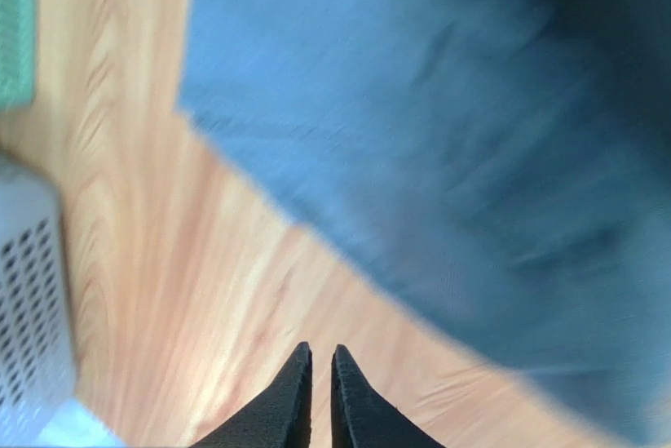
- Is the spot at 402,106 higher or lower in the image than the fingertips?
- Higher.
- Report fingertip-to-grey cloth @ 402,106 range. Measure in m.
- 0.090 m.
